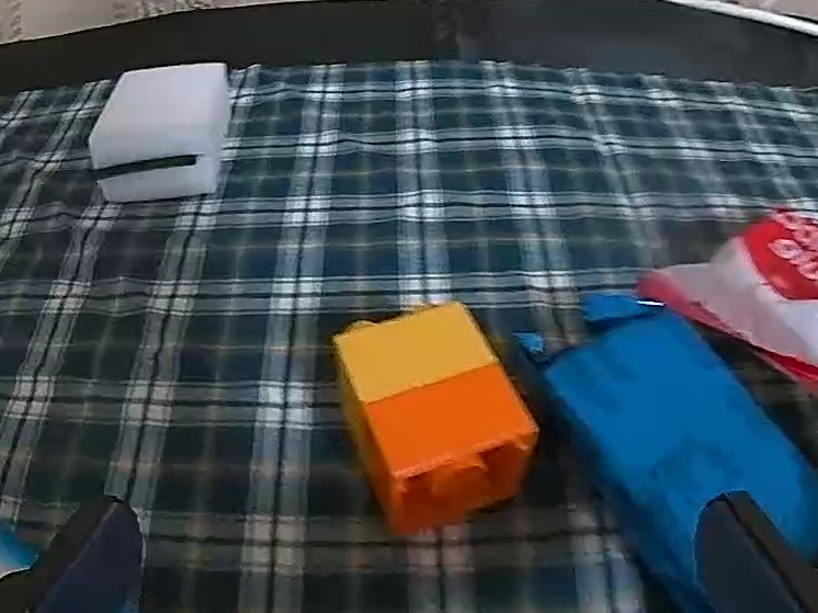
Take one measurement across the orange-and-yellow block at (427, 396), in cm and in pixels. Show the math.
Physical size: about 4.9 cm
Endpoints: (393, 318), (478, 512)
Size in the image = sqrt((478 - 393)^2 + (512 - 318)^2) = 212 px
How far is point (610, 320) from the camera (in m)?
0.174
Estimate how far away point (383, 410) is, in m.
0.138
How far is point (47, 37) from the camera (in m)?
0.323
